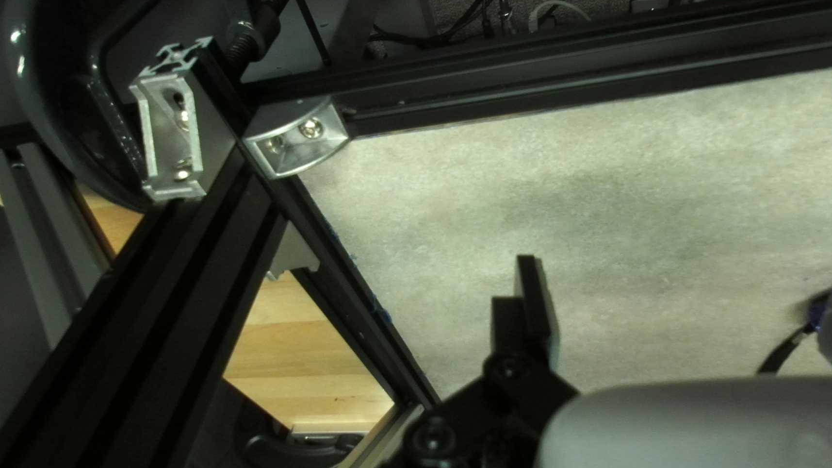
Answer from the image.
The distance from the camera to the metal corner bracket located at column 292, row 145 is 7.7 in.
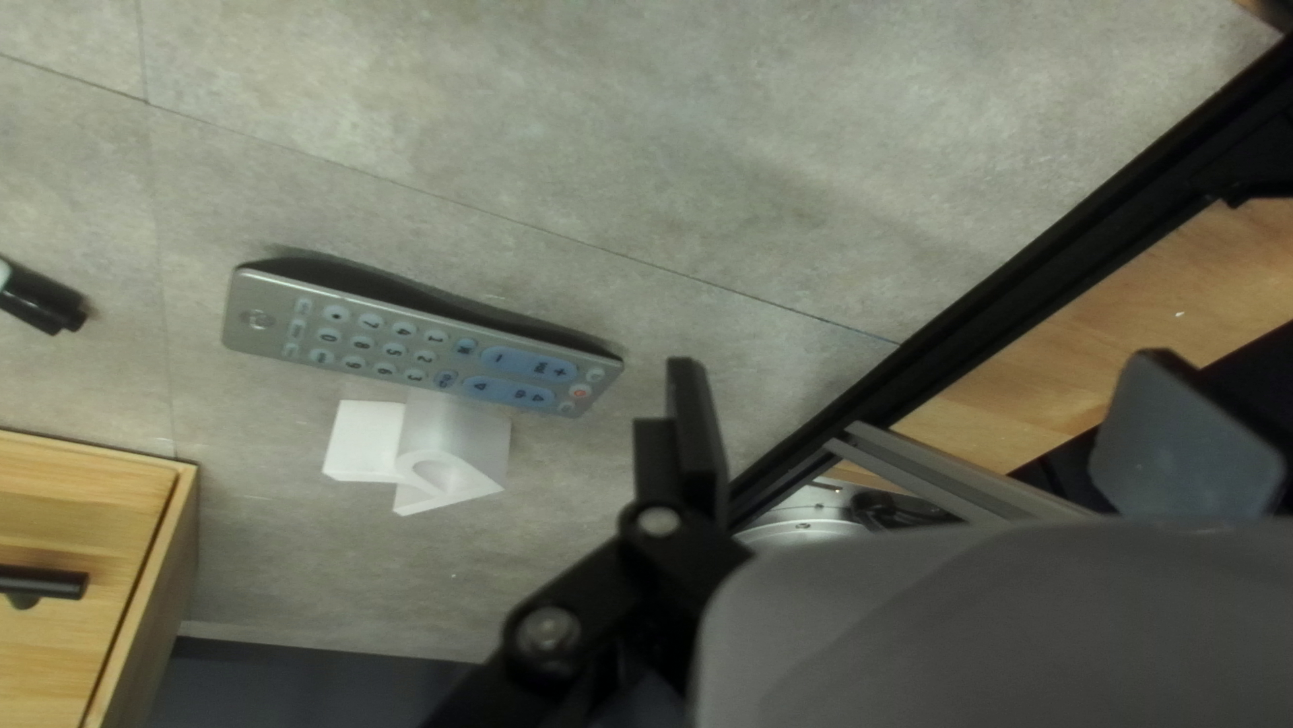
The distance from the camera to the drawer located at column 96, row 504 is 14.5 in.
